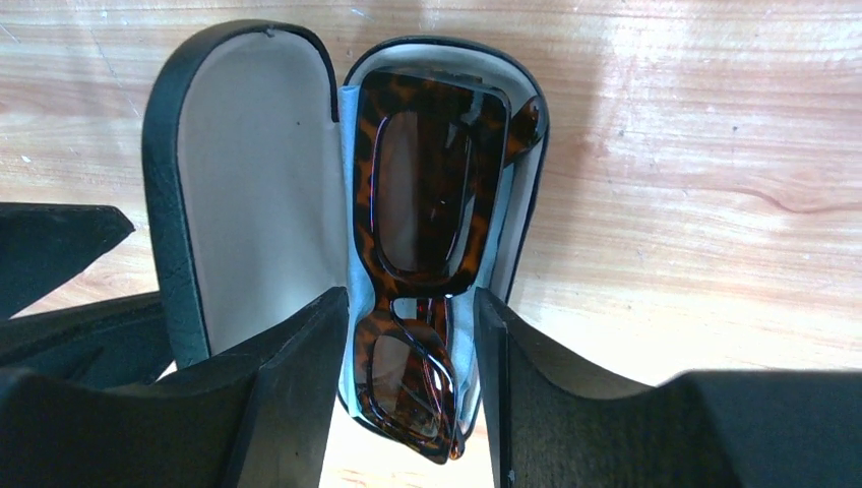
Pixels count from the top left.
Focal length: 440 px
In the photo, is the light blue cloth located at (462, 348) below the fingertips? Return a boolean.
true
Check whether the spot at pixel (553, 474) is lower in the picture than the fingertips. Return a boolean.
true
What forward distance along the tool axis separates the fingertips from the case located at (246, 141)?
0.6 centimetres
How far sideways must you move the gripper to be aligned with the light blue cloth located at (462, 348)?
right by 1.8 centimetres
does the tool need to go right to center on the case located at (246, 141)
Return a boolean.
false
